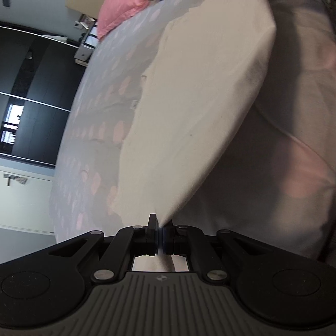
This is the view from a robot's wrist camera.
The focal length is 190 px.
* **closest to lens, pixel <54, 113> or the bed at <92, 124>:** bed at <92, 124>
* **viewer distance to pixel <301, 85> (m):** 0.16
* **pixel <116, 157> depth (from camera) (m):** 0.47
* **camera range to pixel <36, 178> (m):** 2.12
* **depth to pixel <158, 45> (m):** 0.45
